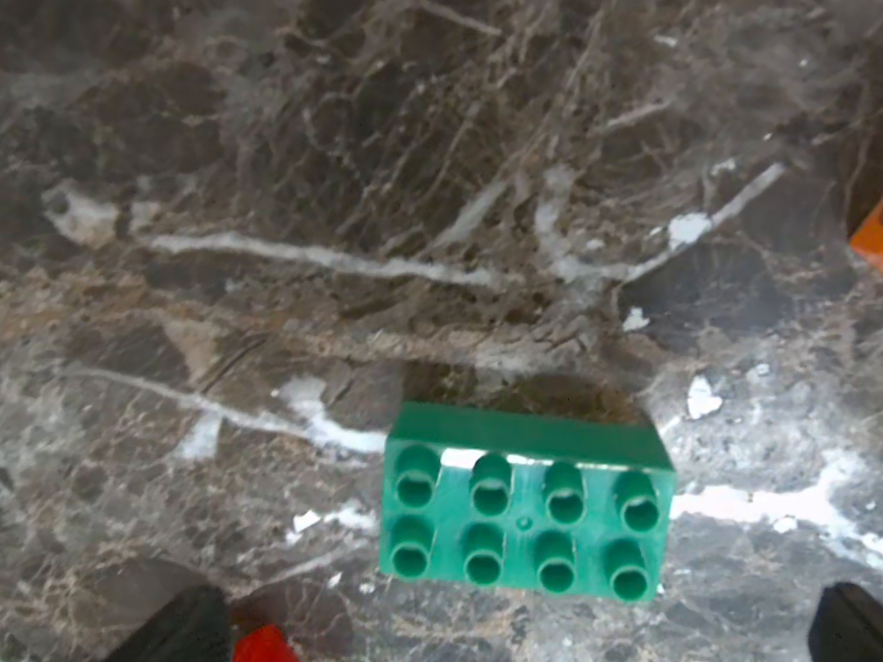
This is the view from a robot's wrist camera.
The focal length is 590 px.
the small green brick located at (521, 502) longest visible dimension (centimetres): 6.1
